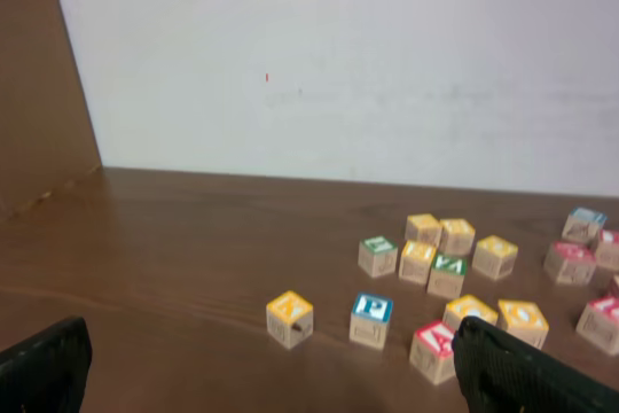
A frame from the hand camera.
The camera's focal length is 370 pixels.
Should I tell a person facing the camera to turn to their right from the yellow block near <290, 305> to find the cube near <432, 355>?
a. yes
b. no
=> b
Which word wrongly describes where the cube near <432, 355> is relative to the yellow block near <290, 305>, right or left?
a. left
b. right
=> a
